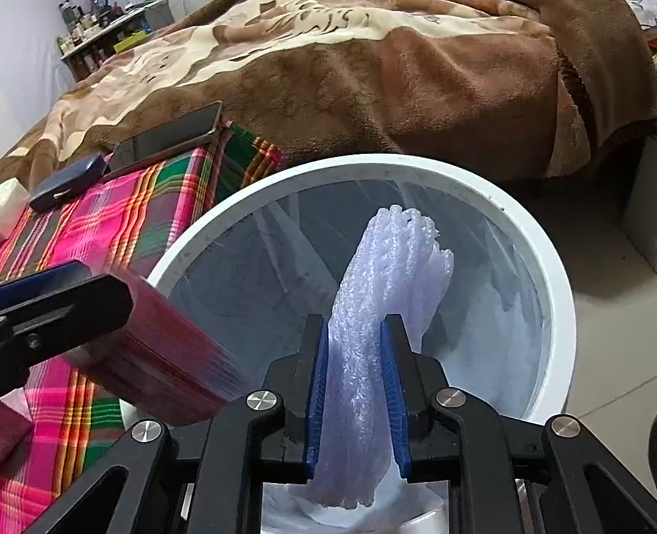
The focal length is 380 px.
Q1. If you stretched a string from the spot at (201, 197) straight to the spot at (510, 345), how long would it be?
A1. around 26.8 cm

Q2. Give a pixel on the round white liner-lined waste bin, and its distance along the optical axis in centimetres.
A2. (554, 294), 14.6 cm

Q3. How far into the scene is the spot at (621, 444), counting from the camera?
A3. around 43.4 cm

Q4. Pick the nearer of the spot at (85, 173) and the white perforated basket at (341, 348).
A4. white perforated basket not visible

